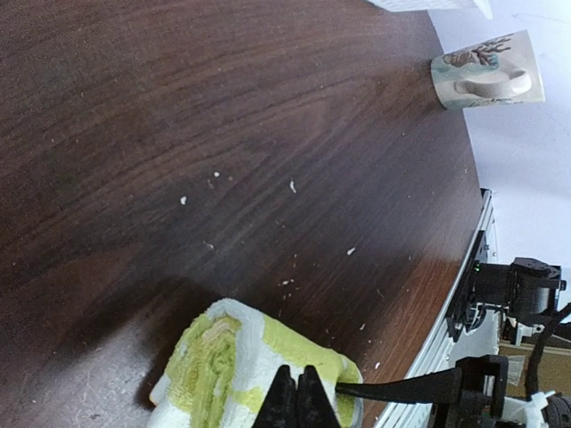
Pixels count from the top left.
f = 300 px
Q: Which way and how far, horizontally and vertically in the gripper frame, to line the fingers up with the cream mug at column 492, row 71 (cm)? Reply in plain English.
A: The sideways and vertical offset from the gripper's axis to the cream mug at column 492, row 71 is 22.1 centimetres to the right and 13.6 centimetres up.
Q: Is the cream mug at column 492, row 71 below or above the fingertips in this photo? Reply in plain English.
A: The cream mug at column 492, row 71 appears above the fingertips in the photo.
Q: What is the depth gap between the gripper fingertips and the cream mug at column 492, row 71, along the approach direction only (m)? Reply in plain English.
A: The axial distance from the jaws to the cream mug at column 492, row 71 is 0.243 metres.
